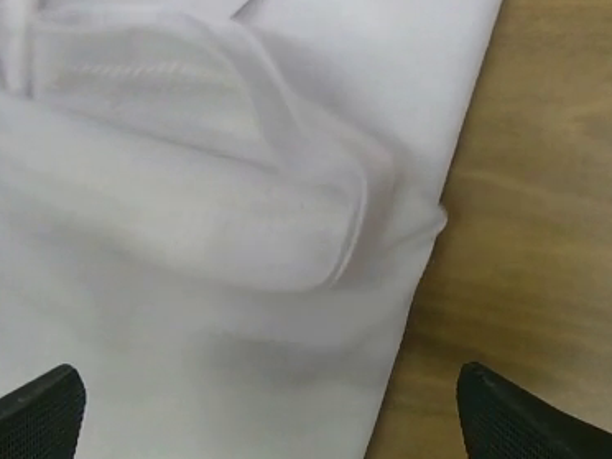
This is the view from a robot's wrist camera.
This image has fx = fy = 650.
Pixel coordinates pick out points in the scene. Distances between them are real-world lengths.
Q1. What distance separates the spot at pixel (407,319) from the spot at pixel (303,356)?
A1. 3.5 centimetres

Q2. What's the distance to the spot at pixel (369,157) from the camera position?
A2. 18.0 centimetres

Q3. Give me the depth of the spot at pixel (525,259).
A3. 18.2 centimetres

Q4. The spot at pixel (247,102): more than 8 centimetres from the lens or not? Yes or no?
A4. yes

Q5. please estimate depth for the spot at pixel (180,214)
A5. 18.7 centimetres

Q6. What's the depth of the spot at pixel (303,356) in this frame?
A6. 20.1 centimetres

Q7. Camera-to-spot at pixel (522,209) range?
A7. 18.1 centimetres

